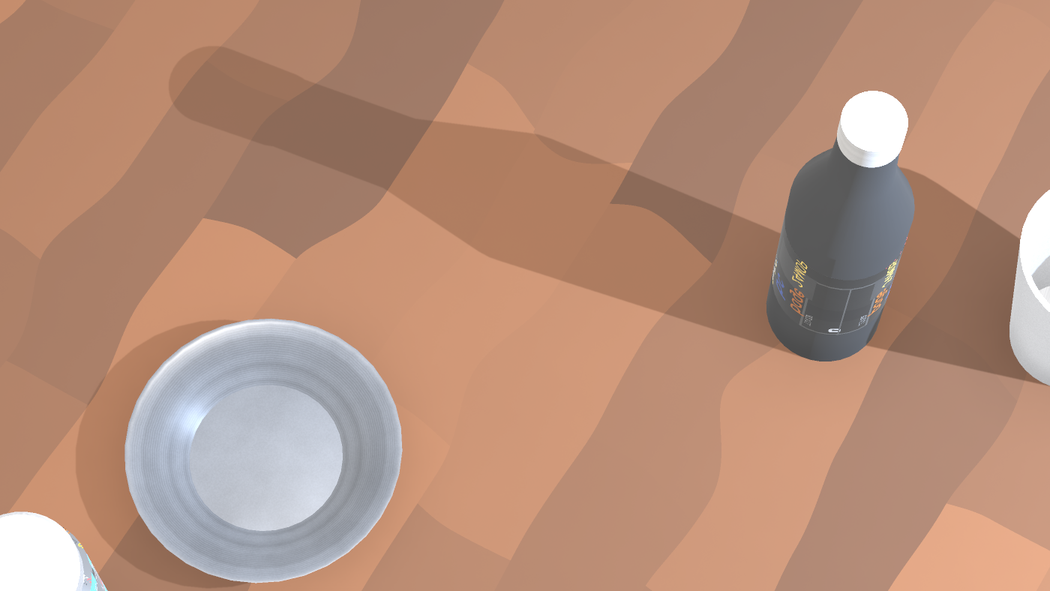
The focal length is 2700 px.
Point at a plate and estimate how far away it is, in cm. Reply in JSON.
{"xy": [263, 451], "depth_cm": 138.7}
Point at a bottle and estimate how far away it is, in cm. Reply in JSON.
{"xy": [843, 235], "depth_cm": 126.7}
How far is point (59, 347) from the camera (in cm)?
141.3
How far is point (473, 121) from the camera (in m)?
1.459
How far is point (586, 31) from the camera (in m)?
1.479
